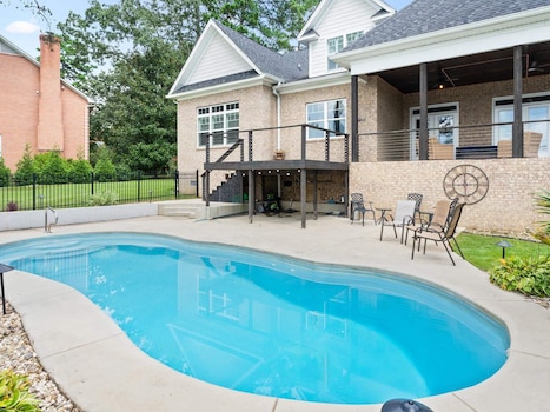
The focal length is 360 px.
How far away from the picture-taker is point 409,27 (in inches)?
472

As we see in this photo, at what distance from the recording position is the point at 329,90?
1512 centimetres

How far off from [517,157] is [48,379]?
37.9 feet

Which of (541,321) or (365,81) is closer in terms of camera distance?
(541,321)

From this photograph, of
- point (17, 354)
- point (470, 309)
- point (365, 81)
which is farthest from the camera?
point (365, 81)

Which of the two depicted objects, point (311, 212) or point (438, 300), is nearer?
point (438, 300)

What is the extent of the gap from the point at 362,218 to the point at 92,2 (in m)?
30.7

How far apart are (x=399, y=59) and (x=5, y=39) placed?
2378 centimetres

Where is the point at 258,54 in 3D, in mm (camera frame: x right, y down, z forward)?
(-791, -7333, 17372)

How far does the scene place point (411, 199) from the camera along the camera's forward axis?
38.0 feet

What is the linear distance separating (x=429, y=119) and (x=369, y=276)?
37.7 feet

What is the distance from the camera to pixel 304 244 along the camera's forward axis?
8783mm

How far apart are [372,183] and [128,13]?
26.7 m

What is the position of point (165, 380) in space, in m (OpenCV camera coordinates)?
(-0.90, 1.44, 2.98)

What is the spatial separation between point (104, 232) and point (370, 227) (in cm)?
815

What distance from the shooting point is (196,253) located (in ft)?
30.6

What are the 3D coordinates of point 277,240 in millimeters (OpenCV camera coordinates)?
(65, 897, 9325)

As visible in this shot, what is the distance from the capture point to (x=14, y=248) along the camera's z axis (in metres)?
9.41

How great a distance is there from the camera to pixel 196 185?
737 inches

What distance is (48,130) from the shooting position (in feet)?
76.9

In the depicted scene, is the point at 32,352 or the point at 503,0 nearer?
the point at 32,352

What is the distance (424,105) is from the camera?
11.5 m

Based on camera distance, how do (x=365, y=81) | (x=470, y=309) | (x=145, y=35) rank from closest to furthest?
1. (x=470, y=309)
2. (x=365, y=81)
3. (x=145, y=35)
